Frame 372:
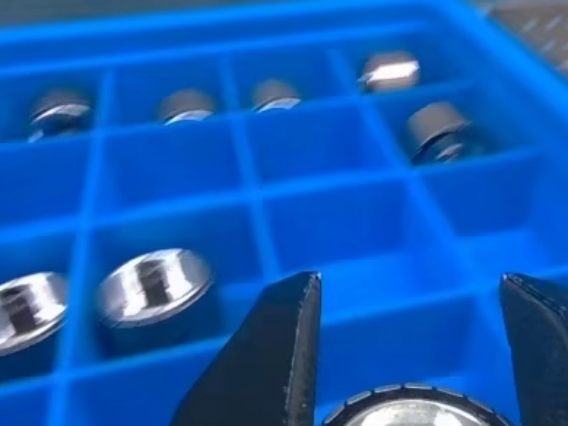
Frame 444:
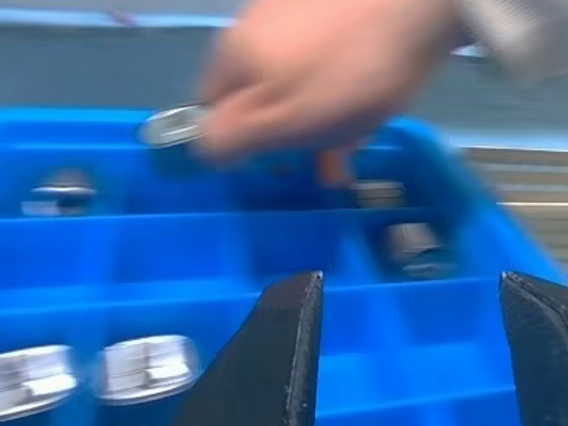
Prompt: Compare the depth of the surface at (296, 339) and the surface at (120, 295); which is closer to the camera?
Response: The surface at (296, 339)

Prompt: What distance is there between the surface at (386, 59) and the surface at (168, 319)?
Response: 11.8 centimeters

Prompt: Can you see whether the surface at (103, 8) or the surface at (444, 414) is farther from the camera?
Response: The surface at (103, 8)

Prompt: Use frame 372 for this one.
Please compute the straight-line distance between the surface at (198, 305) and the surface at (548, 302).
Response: 10.1 centimeters

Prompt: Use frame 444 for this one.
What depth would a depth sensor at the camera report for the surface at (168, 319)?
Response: 20.3 centimeters

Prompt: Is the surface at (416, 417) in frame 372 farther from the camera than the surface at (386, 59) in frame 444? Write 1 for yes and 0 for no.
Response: 0

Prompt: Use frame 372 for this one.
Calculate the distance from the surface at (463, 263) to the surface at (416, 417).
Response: 6.1 centimeters

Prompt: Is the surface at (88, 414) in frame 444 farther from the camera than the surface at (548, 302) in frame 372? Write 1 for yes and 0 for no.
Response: 1

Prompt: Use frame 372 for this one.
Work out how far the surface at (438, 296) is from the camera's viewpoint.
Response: 16.0 centimeters

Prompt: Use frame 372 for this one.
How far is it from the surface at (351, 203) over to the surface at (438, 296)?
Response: 4.4 centimeters

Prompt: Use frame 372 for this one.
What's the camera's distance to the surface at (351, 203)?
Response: 18.6 centimeters

